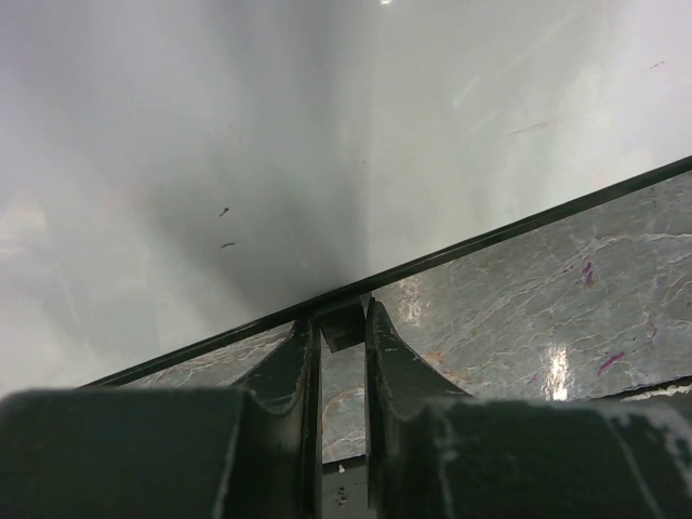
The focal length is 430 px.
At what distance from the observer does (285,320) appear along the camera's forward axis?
0.154 meters

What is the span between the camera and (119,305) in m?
0.146

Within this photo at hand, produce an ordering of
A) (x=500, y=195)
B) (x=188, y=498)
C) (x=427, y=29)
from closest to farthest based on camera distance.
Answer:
(x=188, y=498) → (x=427, y=29) → (x=500, y=195)

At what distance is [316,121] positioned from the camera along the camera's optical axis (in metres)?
0.133

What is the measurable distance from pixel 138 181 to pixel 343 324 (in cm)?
8.1

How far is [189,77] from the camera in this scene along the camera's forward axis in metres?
0.124

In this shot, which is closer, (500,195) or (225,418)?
(225,418)

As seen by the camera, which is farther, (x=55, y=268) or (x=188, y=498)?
(x=55, y=268)

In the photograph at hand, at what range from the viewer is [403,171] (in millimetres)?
142

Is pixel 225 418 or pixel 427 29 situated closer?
pixel 225 418

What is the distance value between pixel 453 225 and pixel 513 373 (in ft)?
0.230

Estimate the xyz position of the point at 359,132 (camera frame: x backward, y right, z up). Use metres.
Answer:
(-0.136, 0.002, 0.041)

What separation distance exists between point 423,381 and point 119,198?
11.0 cm

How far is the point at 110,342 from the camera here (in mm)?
150

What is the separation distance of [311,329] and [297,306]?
2.6 cm

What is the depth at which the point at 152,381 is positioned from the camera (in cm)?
15.6

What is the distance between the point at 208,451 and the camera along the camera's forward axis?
3.2 centimetres

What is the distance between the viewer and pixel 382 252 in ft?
0.496

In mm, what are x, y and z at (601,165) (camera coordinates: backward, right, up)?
(-151, 90, 34)

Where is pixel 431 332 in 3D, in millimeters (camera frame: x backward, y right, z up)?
(-162, 30, -28)

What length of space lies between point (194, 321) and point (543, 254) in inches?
5.14

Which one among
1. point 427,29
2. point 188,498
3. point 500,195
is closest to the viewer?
point 188,498

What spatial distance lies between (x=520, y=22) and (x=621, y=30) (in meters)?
0.035
